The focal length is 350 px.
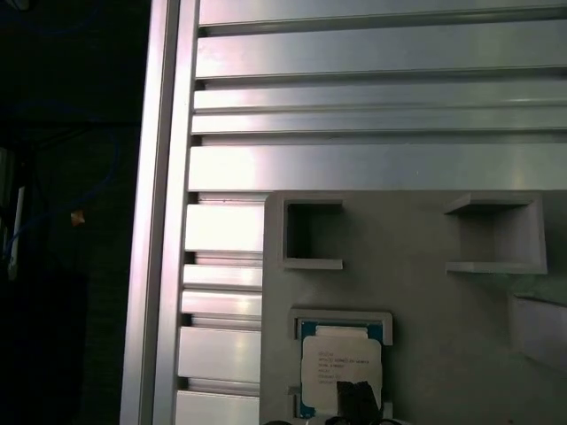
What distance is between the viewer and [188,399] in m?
0.220

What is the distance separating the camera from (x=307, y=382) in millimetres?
192

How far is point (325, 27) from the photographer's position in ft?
0.776

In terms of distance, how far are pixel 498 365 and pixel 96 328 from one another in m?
1.175

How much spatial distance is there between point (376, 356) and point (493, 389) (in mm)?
69

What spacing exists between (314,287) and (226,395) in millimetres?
88

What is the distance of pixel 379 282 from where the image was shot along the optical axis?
206 mm

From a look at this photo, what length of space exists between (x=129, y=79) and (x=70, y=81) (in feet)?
0.738

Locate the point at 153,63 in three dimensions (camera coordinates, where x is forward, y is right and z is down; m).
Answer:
(0.247, -0.093, -0.109)

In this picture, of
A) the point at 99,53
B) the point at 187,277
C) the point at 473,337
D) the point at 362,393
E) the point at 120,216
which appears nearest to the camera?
the point at 362,393

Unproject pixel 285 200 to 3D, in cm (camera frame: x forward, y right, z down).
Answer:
(18.3, 0.1, -0.8)

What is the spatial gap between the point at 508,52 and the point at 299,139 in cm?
14.0

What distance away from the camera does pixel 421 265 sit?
8.04 inches

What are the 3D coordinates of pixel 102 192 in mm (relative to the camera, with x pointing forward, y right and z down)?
(1137, -594, -79)

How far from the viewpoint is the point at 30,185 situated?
1.113 m

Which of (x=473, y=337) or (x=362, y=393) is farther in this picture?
(x=473, y=337)

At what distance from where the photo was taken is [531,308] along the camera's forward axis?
0.179 m

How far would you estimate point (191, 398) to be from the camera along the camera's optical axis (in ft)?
0.721

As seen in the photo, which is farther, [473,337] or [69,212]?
[69,212]

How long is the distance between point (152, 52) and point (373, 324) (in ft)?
0.771

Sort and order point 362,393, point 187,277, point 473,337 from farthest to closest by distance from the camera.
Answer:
point 187,277 → point 473,337 → point 362,393

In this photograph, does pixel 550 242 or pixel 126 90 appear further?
pixel 126 90

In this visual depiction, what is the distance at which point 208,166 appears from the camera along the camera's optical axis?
23.4cm
